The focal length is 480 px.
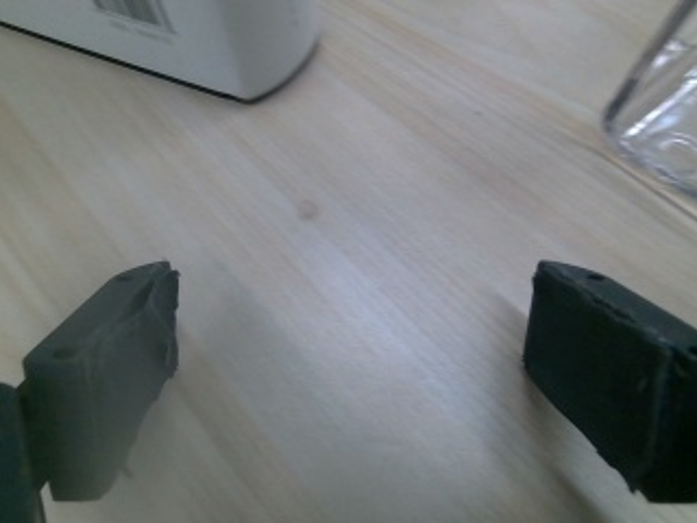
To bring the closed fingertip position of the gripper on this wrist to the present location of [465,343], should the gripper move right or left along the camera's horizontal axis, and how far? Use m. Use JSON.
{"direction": "right", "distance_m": 0.027}

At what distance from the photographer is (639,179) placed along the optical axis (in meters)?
0.128

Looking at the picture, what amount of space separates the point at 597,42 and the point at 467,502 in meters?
0.138

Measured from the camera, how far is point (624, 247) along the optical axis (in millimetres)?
119

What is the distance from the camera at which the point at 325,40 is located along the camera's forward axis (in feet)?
0.500

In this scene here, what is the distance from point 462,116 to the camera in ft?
0.452

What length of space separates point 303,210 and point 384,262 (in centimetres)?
2.5

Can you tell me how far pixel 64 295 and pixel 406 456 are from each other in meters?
0.089

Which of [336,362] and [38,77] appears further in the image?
[38,77]

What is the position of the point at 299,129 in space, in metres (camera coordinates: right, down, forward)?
(-0.014, -0.038, 0.136)

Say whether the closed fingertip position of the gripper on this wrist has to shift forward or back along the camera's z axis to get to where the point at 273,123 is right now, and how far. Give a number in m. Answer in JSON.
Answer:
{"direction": "forward", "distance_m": 0.024}

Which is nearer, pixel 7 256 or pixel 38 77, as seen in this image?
pixel 7 256

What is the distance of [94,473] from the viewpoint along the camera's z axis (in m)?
0.062

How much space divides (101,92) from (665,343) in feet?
0.512

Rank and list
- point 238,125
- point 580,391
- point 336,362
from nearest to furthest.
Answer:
1. point 580,391
2. point 336,362
3. point 238,125

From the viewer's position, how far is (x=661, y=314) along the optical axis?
0.236 feet

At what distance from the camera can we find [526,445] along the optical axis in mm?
99

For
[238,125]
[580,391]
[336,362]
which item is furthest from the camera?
[238,125]

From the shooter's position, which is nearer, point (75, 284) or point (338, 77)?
point (75, 284)

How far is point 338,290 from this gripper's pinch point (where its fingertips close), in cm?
0.2

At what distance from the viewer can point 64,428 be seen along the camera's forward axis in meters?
0.059

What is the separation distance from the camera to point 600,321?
0.074 metres

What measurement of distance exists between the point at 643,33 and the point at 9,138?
19.7cm

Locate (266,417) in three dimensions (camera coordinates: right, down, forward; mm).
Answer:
(-18, 33, 100)

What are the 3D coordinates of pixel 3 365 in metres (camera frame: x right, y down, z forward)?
(-0.081, 0.024, 0.103)

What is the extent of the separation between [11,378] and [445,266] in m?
0.104

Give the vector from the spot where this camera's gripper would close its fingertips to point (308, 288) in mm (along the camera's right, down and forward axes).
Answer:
(-9, 0, 1)
